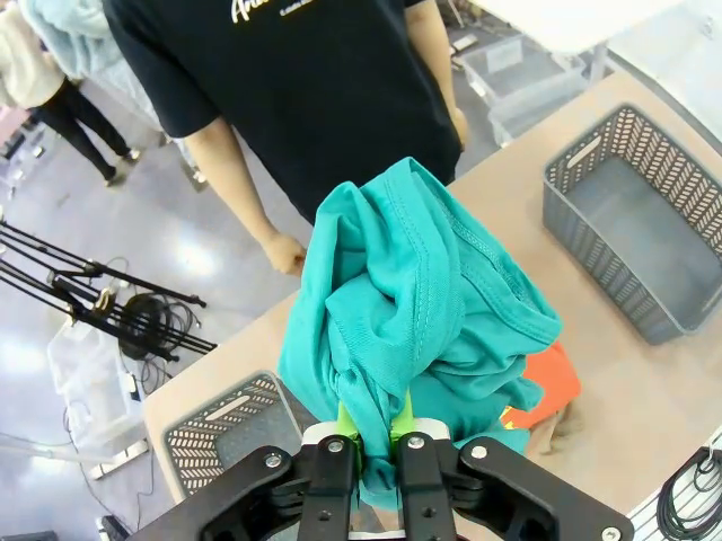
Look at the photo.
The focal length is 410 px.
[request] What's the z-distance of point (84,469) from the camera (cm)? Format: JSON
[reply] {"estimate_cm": 172}
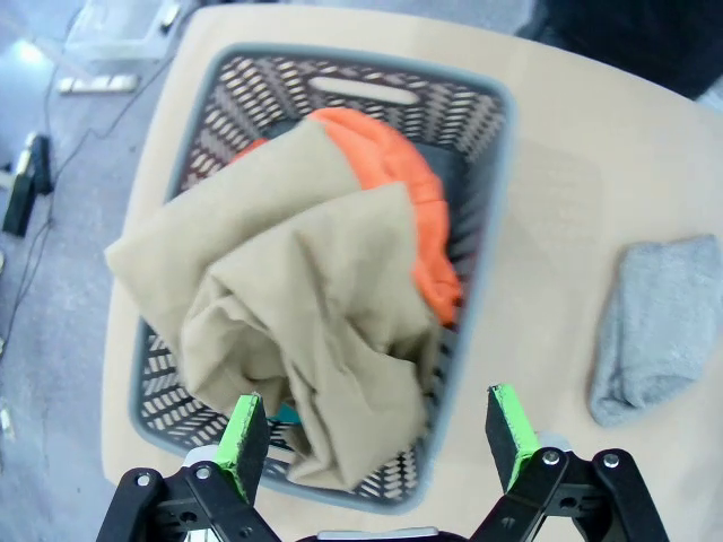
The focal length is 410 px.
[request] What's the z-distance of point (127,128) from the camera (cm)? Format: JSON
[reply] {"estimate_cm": 135}
